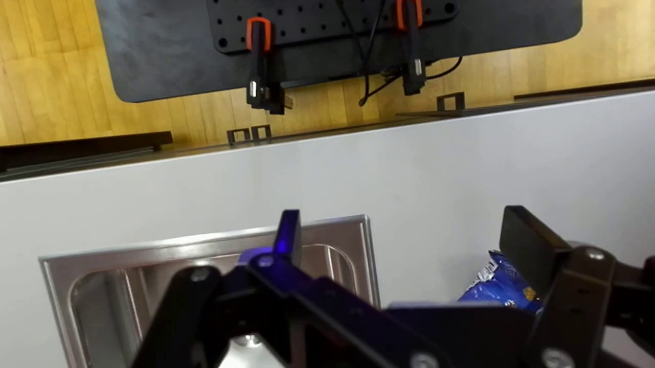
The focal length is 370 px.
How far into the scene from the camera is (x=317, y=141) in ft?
1.63

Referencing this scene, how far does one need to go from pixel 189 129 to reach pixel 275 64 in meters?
1.04

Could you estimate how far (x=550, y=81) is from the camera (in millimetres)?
1347

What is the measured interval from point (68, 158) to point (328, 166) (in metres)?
0.67

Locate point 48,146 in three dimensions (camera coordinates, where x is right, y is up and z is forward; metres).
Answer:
(-0.599, 0.070, 0.792)

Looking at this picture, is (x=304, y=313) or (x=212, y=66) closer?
(x=304, y=313)

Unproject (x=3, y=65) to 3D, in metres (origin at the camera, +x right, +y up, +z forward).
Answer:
(-1.237, 0.434, 1.411)

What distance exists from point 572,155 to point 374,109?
3.031 ft

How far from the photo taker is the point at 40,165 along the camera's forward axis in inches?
29.38

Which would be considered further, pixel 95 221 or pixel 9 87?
pixel 9 87

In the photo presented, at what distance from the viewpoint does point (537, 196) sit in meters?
0.49

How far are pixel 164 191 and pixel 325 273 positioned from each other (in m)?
0.25

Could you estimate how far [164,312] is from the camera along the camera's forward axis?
0.303 feet

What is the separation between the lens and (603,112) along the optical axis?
1.548 ft

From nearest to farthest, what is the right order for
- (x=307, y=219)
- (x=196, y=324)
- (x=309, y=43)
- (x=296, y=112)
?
(x=196, y=324) → (x=309, y=43) → (x=307, y=219) → (x=296, y=112)

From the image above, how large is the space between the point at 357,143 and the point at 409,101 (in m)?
0.92

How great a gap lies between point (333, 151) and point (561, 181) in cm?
30.0

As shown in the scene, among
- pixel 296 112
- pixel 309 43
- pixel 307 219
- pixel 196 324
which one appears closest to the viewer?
pixel 196 324

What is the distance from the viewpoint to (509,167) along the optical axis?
488 millimetres

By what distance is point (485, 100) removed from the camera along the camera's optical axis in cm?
136.7

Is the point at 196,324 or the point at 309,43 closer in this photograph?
the point at 196,324

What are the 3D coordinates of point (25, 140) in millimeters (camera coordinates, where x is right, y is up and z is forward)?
(-1192, 154, 1457)

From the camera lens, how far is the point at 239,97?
4.549 ft
